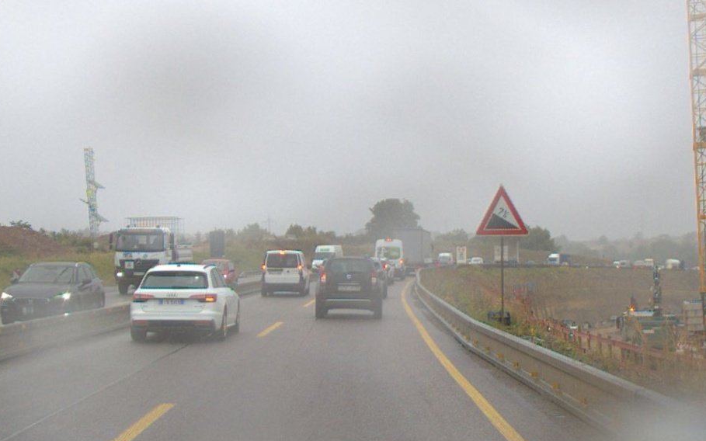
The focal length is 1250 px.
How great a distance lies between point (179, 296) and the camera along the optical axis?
2259cm

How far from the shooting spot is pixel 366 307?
33.5 meters

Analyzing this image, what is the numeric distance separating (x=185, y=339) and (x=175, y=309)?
56 cm

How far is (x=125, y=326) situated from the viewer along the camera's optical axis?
2254 centimetres

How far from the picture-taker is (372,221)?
2711 cm

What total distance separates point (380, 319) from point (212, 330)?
17.0 ft

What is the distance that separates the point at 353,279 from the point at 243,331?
1017cm

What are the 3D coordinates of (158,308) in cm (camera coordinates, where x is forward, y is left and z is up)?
(2260, 350, -153)

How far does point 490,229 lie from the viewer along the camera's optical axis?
27002 mm

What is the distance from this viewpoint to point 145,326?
22.5 m

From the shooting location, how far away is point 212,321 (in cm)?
2238

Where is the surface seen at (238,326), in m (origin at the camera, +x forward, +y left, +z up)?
(22.72, 2.09, -1.83)

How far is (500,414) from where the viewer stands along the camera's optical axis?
1263 cm

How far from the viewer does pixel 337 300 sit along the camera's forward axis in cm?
3257

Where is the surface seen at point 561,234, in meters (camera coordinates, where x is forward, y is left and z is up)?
(26.82, -4.45, -0.29)
